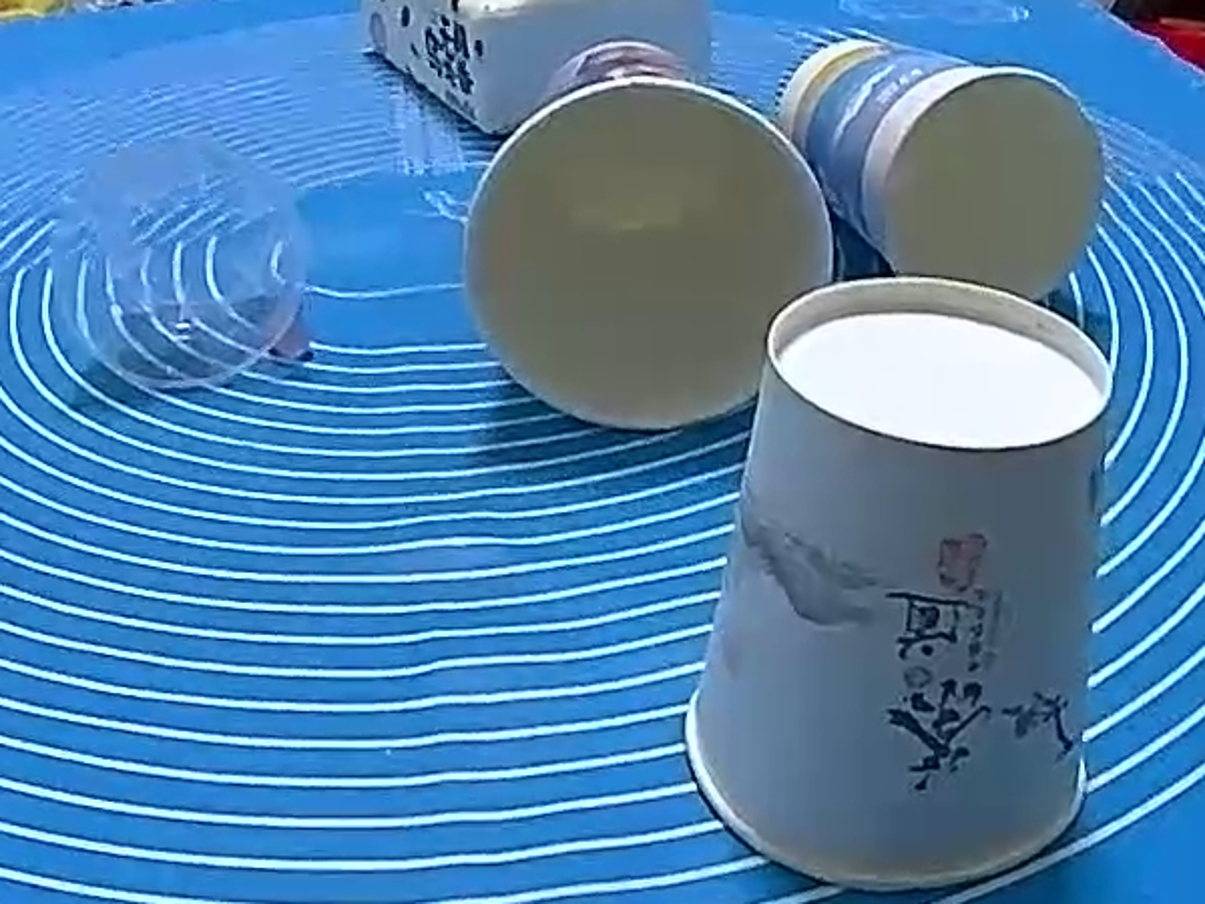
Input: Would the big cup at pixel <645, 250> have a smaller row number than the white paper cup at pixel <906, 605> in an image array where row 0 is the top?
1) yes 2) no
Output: 1
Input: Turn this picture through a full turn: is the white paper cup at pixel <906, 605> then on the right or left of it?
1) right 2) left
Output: 1
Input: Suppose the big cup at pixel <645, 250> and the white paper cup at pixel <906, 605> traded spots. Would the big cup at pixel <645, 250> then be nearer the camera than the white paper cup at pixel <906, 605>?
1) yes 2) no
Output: 1
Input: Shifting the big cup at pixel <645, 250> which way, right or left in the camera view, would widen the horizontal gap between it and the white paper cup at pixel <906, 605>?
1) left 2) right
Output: 1
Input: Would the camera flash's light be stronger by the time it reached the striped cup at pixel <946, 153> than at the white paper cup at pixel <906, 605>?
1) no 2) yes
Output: 1
